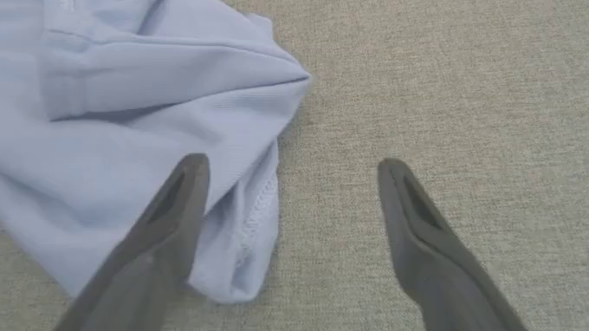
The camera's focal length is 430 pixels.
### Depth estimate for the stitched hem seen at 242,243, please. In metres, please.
about 0.17 metres

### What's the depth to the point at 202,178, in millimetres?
about 99 millimetres

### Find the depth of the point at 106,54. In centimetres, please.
about 17 centimetres

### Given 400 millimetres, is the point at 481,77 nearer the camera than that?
yes

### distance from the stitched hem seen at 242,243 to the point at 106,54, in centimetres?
about 9 centimetres

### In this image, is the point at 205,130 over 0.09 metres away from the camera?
yes

